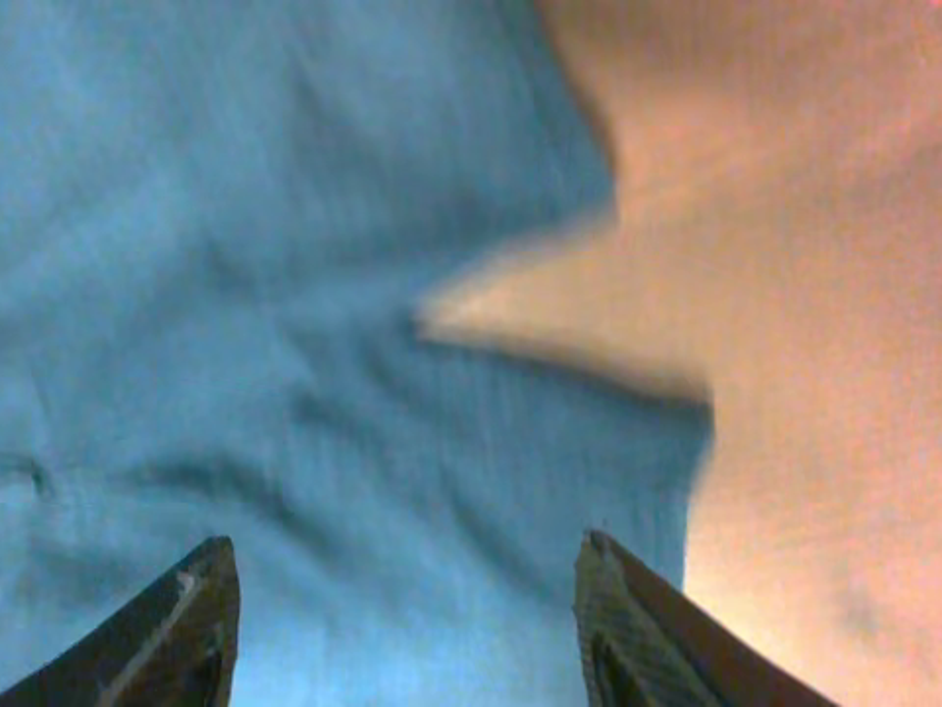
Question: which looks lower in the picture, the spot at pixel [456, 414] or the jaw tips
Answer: the jaw tips

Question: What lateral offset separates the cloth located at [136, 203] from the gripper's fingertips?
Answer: left 12.2 centimetres

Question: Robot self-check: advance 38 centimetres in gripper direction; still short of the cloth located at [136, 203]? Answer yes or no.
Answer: no

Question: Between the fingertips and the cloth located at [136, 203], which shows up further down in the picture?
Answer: the fingertips

